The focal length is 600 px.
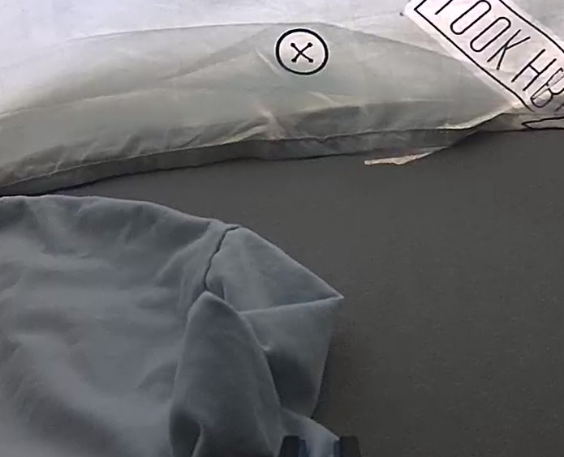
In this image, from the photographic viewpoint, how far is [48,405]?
211 mm

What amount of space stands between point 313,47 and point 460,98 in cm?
8.5

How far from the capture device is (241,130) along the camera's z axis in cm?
33.1

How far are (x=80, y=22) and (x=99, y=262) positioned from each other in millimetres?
150

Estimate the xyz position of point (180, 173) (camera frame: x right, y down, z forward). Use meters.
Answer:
(-0.057, -0.031, 0.336)

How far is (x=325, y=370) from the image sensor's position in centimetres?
20.2

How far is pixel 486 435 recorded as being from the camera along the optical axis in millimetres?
169

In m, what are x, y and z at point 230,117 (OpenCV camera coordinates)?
(-0.029, -0.063, 0.334)

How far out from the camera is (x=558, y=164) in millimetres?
277

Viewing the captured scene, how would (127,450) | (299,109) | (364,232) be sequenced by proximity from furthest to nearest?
(299,109), (364,232), (127,450)

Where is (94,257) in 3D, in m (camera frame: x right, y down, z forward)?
(-0.091, 0.012, 0.284)

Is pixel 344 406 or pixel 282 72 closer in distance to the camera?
pixel 344 406

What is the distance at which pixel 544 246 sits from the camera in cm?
23.2

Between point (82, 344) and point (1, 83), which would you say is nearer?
point (82, 344)

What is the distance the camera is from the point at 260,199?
11.81 inches

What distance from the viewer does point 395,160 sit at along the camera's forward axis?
30.6cm

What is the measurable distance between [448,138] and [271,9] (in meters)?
0.120

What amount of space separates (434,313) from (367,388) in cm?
4.2

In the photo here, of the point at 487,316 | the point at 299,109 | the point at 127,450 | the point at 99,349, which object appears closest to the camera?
the point at 127,450

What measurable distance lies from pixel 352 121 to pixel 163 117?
10.9 cm

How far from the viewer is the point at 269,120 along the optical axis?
1.078 feet

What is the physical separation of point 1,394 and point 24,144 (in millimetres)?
194

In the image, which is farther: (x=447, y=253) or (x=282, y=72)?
(x=282, y=72)
